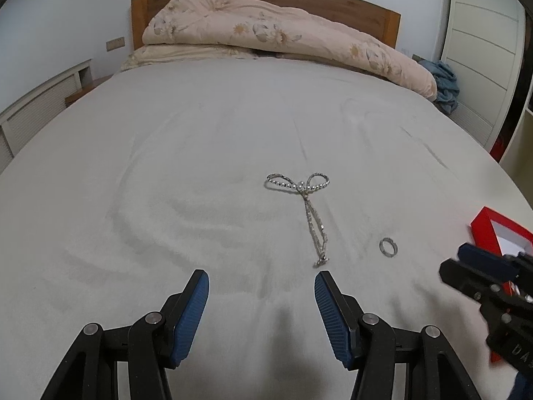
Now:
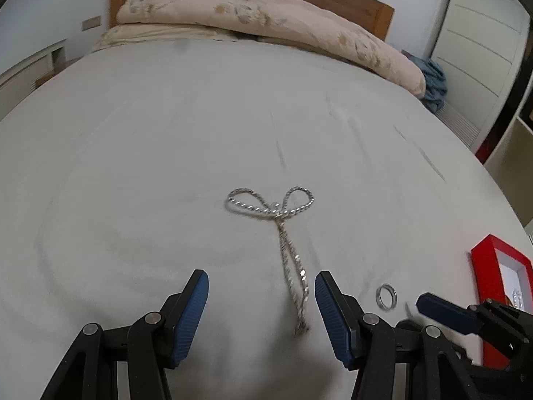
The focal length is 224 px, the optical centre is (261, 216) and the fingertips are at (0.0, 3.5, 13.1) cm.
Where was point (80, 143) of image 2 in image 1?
[137, 145]
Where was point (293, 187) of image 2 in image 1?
[313, 173]
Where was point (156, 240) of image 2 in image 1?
[215, 206]
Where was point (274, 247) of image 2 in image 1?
[301, 210]
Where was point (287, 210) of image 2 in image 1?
[310, 186]
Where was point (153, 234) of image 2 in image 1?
[212, 203]
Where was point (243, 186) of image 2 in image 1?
[276, 172]
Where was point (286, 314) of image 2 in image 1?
[311, 251]
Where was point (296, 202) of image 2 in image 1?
[316, 182]
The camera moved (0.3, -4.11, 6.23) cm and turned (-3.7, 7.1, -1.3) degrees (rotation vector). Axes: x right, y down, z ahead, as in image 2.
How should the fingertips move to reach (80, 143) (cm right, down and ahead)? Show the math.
Match in image 1: (137, 145)
Lens distortion: too large to triangulate
Depth ≈ 19.4 cm
Right of the camera ≈ -22.0 cm
Down from the camera ≈ -8.8 cm
From the fingertips = (right, down, depth) - fingertips = (-22.0, -8.8, 19.4) - (0.0, 3.5, 13.1) = (-22.0, -12.3, 6.3) cm
If I closed now, would that point be between the fingertips? no
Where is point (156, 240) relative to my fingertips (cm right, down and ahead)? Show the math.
Match in image 1: (215, 206)
Lens distortion: small
With the camera's turn undone = (215, 206) rotated by (3.7, -7.1, 1.3) degrees = (185, 189)
Shift in y = 189 - 240 = -51 px
Pixels from centre = 189 - 216 = -27 px
Depth = (focal length · move down - pixels from centre · move ahead) / shift = (224 · (-4.11) - (-27) · 6.23) / (-51) = (-920.64 - (-168.21)) / (-51) = -752.43 / (-51) = 14.8 cm
Right of the camera ≈ -7.5 cm
Down from the camera ≈ 1.7 cm
From the fingertips = (right, down, depth) - fingertips = (-7.5, 1.7, 14.8) - (0.0, 3.5, 13.1) = (-7.5, -1.8, 1.7) cm
If I closed now, would that point be between the fingertips? no
